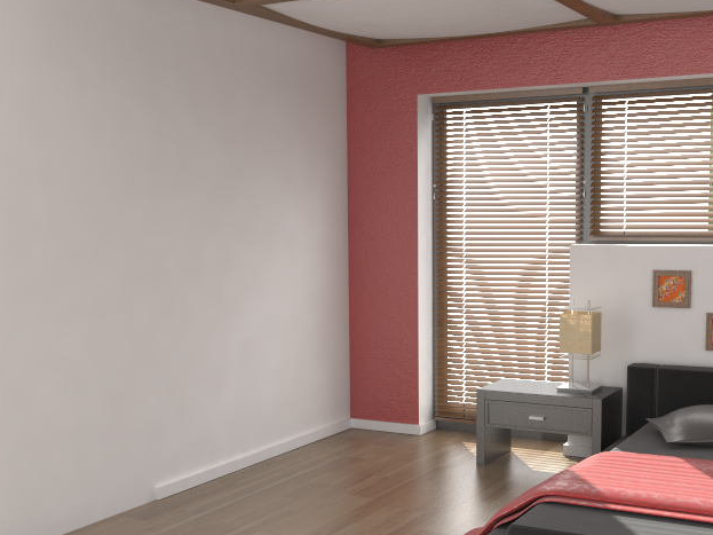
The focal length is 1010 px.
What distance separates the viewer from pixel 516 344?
616 centimetres

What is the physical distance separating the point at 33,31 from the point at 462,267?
302 centimetres

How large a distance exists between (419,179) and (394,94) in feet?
1.78

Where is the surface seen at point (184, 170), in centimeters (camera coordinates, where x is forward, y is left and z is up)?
(512, 86, 48)

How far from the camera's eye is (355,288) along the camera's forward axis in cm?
651

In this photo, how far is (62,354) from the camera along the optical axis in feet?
14.5

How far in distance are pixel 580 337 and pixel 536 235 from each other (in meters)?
0.96

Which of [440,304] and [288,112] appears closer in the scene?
[288,112]

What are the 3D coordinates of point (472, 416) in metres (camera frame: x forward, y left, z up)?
(6.35, -0.73, -0.94)

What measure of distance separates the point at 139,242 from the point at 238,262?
2.60 feet

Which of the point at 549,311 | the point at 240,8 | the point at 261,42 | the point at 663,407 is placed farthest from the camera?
the point at 549,311

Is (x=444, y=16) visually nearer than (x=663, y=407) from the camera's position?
Yes

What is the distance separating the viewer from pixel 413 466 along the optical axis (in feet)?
18.1

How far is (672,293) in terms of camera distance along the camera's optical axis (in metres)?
5.42

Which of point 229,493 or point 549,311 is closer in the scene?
point 229,493

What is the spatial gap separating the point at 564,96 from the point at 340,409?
2.37 meters

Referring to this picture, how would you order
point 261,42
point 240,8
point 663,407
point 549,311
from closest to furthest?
point 240,8 < point 663,407 < point 261,42 < point 549,311

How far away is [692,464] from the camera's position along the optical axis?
13.6 feet

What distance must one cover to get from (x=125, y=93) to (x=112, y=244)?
70 centimetres

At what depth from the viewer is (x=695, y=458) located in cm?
425

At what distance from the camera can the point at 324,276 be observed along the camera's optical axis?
20.6ft

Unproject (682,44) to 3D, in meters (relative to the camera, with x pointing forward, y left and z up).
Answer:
(5.43, -1.73, 1.18)

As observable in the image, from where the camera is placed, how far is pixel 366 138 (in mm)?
6418
